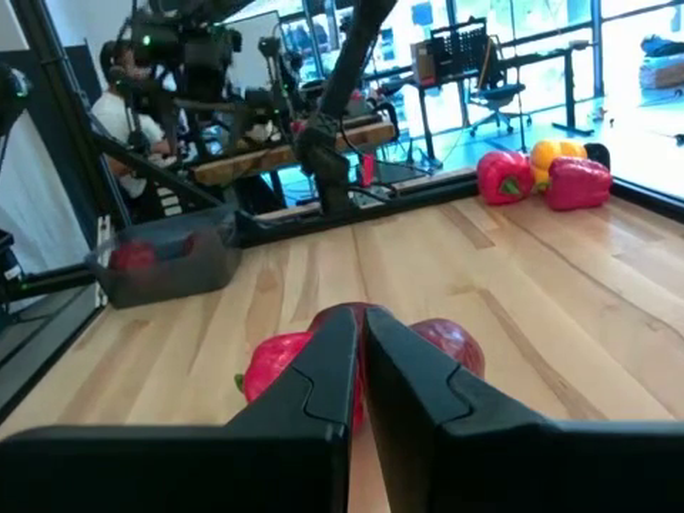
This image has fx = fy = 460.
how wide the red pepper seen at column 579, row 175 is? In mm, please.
76 millimetres.
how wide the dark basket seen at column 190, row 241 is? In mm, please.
199 millimetres.
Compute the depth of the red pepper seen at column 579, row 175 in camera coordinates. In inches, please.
23 inches.
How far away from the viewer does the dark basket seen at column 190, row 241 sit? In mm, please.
633 millimetres.
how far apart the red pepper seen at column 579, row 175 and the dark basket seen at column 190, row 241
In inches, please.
21 inches.
